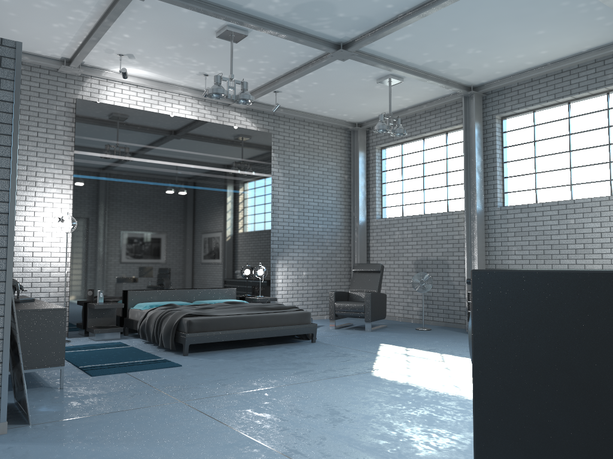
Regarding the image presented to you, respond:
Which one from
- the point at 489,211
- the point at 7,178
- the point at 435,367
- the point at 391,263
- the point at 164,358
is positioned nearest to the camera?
the point at 7,178

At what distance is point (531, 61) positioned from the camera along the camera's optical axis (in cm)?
765

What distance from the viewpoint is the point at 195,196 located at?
348 inches

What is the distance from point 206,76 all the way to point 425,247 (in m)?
4.85

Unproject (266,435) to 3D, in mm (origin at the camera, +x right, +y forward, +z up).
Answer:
(-246, 3283, -1275)

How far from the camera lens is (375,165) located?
10.9m

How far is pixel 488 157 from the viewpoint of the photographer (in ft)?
28.6

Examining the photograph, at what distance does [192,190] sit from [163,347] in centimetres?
313

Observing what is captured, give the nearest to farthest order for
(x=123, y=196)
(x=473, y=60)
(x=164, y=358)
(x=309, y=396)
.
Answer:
(x=309, y=396), (x=164, y=358), (x=473, y=60), (x=123, y=196)

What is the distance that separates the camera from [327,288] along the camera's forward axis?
10574 millimetres

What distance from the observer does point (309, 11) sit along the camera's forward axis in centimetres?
615

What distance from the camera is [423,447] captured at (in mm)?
3078

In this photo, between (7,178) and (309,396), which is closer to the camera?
(7,178)

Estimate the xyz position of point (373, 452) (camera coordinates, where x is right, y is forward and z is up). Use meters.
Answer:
(0.38, 2.99, -1.26)

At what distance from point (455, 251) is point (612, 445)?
8.94 m

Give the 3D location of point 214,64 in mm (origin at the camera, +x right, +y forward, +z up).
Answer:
(-1349, 7792, 2430)

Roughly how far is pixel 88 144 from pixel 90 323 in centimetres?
262

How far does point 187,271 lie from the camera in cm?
869

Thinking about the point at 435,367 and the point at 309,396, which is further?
the point at 435,367

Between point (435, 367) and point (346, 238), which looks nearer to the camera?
point (435, 367)

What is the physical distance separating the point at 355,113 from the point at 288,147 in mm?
1457

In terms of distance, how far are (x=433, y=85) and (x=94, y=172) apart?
5.49 m

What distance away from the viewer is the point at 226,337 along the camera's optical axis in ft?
21.1
